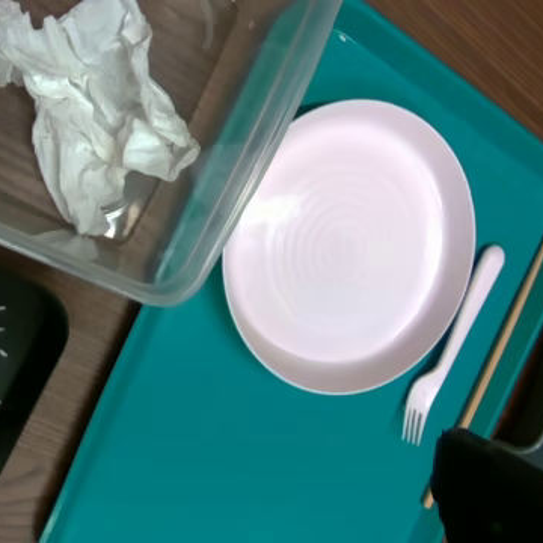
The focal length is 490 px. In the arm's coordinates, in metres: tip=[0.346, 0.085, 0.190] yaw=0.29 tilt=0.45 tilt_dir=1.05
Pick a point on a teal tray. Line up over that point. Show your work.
Teal tray: at (216, 453)
Spot straight below the gripper: (87, 281)
Offset right in the picture ≈ 0.081 m
Offset up in the picture ≈ -0.119 m
Picture right, in the arm's axes = (cos(yaw), sin(yaw)) = (cos(0.29), sin(0.29)) = (0.958, 0.286)
Picture up, in the arm's axes = (-sin(yaw), cos(yaw)) = (-0.286, 0.958)
Move = offset right × picture right + offset up × picture up = 0.081 × (0.958, 0.286) + (-0.119) × (-0.286, 0.958) = (0.112, -0.091) m
Target = tip + move = (0.346, 0.085) + (0.112, -0.091) = (0.458, -0.006) m
Length of the move = √(0.112² + (-0.091)²) = 0.144 m
Lined up already (within 0.02 m)? 0.144 ≥ 0.02, so no
